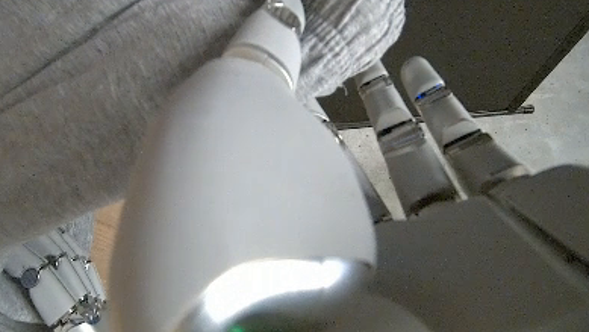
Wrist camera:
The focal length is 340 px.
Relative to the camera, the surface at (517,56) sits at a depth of 28.7 inches.
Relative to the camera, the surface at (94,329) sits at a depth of 10.0 inches.
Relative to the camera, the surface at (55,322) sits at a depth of 9.8 inches.
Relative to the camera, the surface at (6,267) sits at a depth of 9.5 inches.
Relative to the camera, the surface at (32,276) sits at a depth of 9.7 inches.
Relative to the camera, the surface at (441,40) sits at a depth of 26.6 inches.
